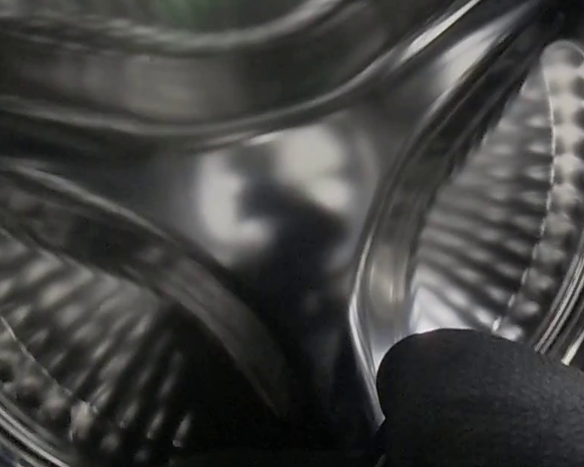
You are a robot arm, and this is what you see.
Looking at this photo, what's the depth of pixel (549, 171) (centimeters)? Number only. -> 22.9
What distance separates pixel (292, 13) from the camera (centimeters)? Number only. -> 16.2
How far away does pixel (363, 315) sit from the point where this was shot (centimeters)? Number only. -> 19.1
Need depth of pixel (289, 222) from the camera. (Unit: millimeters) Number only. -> 179
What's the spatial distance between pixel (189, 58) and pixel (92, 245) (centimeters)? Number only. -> 9.4
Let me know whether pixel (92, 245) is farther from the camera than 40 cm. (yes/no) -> No.
